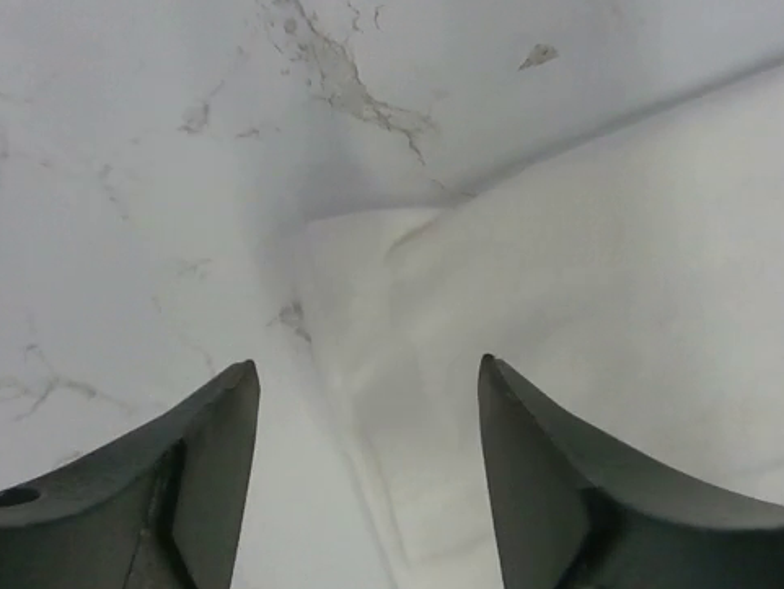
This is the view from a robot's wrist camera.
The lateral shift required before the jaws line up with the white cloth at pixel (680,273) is 4 in right.
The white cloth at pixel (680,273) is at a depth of 8 in.
